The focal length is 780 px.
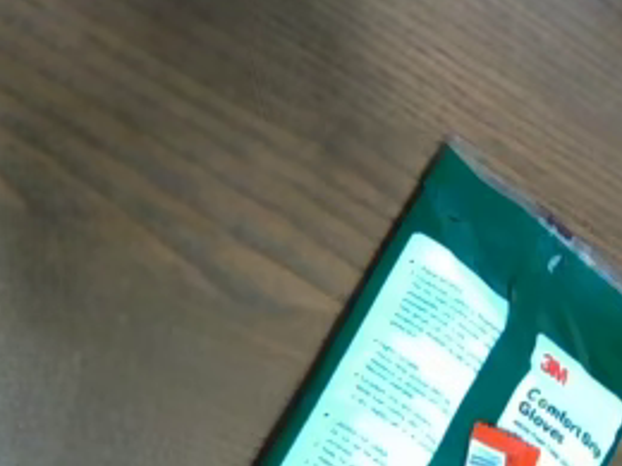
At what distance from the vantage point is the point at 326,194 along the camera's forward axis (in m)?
0.308

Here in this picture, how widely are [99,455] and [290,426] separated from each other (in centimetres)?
6.9

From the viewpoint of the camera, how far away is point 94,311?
0.267m

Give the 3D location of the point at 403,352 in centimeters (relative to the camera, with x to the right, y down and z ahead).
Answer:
(3.4, 4.6, 29.9)

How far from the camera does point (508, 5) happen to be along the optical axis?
1.168 ft

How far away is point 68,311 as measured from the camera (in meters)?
0.263

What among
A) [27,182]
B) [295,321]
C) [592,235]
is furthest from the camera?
[592,235]

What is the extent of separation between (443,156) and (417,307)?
6.6cm

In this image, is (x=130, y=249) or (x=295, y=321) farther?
(x=295, y=321)

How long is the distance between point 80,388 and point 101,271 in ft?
0.135

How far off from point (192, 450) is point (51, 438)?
5.0cm

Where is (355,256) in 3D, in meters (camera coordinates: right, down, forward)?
(0.017, 0.010, 0.311)

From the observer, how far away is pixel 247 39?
0.302m

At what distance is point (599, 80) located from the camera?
1.225 feet

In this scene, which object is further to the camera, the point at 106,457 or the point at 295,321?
the point at 295,321

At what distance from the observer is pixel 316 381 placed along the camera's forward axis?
0.289 m

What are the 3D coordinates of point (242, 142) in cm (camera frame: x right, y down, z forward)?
(-2.6, -3.4, 29.6)

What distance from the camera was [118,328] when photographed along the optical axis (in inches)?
10.61

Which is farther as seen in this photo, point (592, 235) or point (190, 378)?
point (592, 235)

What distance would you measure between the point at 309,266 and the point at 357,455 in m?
0.073

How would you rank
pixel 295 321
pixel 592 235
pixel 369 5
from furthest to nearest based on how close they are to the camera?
pixel 592 235, pixel 369 5, pixel 295 321

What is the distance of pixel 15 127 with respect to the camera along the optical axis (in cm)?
26.2

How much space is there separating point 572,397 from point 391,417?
0.283ft
